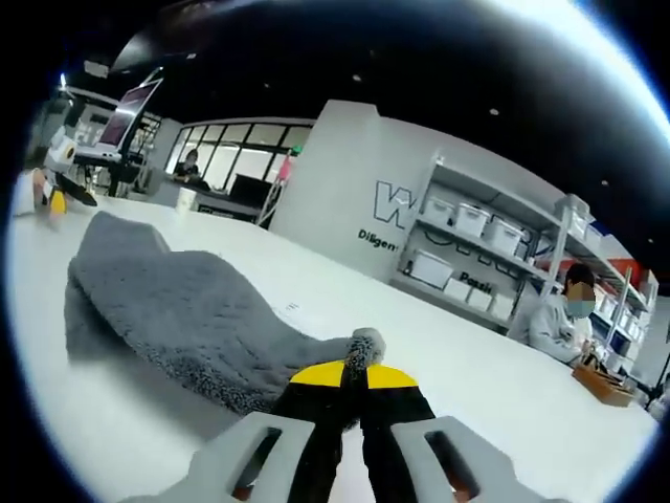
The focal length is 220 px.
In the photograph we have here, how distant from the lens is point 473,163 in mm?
2226

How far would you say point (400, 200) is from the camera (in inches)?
98.38

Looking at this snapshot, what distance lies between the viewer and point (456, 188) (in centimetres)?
214.6

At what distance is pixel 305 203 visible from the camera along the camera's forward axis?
8.960 ft

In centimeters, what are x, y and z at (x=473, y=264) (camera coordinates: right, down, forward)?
(144.6, 3.0, 225.3)

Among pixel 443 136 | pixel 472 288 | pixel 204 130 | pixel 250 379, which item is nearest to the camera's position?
pixel 250 379

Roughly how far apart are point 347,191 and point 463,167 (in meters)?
1.492

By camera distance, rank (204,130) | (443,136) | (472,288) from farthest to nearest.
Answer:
(204,130) > (443,136) > (472,288)

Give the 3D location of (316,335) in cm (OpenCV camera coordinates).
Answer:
(-3.8, 9.2, 26.6)

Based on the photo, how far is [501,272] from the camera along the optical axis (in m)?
2.140

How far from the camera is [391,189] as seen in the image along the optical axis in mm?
2526

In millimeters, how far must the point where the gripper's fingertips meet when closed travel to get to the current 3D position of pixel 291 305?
221

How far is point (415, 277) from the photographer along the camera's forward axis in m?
2.081

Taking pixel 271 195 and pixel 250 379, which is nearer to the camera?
pixel 250 379

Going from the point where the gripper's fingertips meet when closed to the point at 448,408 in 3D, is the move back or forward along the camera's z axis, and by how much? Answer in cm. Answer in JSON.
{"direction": "forward", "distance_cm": 6.1}

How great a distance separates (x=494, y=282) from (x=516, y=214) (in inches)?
32.68

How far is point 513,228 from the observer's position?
5.140ft

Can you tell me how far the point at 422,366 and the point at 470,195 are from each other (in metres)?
2.457

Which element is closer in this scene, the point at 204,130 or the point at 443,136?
the point at 443,136

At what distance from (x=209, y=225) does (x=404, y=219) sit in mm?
2205

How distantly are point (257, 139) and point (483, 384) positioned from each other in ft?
15.830

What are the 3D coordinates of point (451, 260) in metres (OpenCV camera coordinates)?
(1.186, -0.017, 2.333)

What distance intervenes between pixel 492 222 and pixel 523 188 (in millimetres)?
1064

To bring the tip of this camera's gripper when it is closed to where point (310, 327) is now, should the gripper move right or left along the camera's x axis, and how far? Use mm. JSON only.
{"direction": "left", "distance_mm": 60}

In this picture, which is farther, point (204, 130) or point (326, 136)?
point (204, 130)

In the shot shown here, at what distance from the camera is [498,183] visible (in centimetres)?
212.9

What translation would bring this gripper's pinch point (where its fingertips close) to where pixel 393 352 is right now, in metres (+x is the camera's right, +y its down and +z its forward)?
(0.054, 0.075, 0.168)
